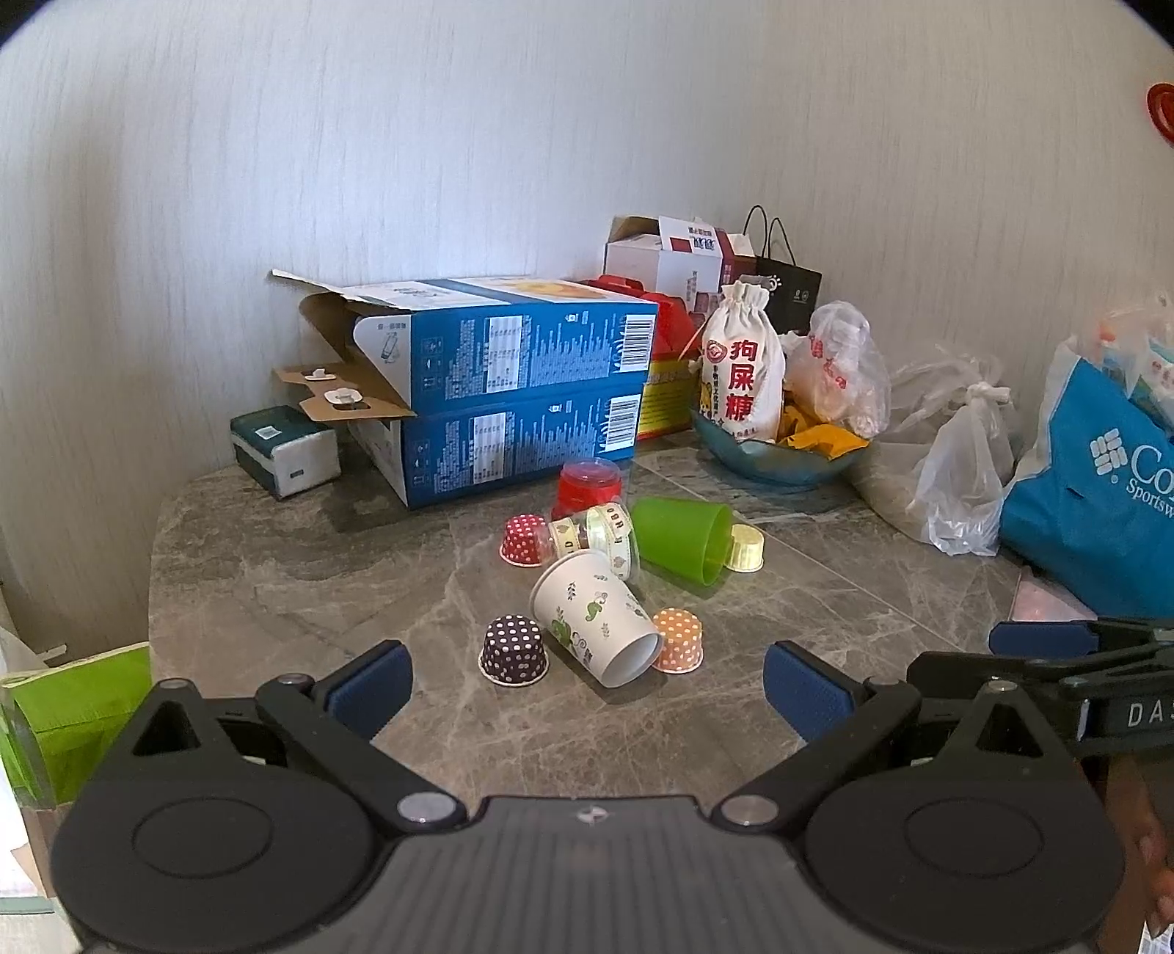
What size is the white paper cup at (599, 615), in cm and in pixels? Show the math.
Real size: about 9.8 cm
Opposite edges: (549, 567), (650, 664)
Size in pixels = sqrt((650 - 549)^2 + (664 - 567)^2) = 140 px
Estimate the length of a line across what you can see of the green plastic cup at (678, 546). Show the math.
Real size: about 6.6 cm
Opposite edges: (677, 574), (682, 499)
Size in pixels = sqrt((682 - 677)^2 + (574 - 499)^2) = 75 px
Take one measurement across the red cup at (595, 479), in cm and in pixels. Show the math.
Real size: about 6.1 cm
Opposite edges: (557, 492), (621, 471)
Size in pixels = sqrt((621 - 557)^2 + (492 - 471)^2) = 67 px
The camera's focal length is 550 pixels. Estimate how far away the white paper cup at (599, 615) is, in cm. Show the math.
Depth = focal length * real size / size in pixels = 550 * 9.8 / 140 = 38.5 cm
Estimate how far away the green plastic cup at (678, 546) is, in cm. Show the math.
Depth = focal length * real size / size in pixels = 550 * 6.6 / 75 = 48.4 cm
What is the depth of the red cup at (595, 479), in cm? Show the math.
Depth = focal length * real size / size in pixels = 550 * 6.1 / 67 = 50.1 cm
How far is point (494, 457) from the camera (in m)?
0.580
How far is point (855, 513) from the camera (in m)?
0.634
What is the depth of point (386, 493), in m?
0.577
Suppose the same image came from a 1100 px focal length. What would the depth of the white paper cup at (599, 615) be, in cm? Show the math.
Depth = focal length * real size / size in pixels = 1100 * 9.8 / 140 = 77.0 cm
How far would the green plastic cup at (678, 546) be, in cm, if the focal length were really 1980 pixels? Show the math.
Depth = focal length * real size / size in pixels = 1980 * 6.6 / 75 = 174.2 cm
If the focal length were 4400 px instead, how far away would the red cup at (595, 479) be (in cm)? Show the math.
Depth = focal length * real size / size in pixels = 4400 * 6.1 / 67 = 400.6 cm
